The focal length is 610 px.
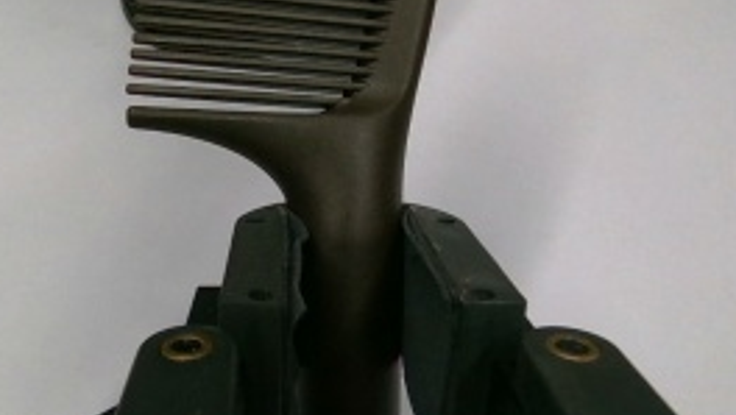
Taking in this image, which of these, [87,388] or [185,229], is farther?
[185,229]

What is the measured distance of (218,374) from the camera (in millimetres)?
64

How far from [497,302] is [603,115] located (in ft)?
0.527

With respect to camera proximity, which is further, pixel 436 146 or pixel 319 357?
pixel 436 146

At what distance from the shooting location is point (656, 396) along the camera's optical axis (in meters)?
0.065

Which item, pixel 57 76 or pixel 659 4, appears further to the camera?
pixel 659 4

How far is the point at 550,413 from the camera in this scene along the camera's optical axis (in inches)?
2.54

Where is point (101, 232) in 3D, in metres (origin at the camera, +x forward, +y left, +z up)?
(0.172, 0.079, -0.007)

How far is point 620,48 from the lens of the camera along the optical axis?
23.8 centimetres

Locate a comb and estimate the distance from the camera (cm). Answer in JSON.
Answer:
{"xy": [347, 132], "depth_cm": 9.7}

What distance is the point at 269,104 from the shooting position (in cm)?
9.7

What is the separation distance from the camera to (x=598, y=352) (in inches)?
2.88

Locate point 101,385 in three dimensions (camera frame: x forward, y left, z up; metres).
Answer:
(0.146, 0.069, -0.046)

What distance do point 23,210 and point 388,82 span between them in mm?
132

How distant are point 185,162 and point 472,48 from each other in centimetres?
11.3

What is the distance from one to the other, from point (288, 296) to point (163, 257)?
0.100 meters

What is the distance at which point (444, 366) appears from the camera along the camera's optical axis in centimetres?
7.9

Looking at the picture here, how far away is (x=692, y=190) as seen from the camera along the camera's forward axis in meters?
0.202
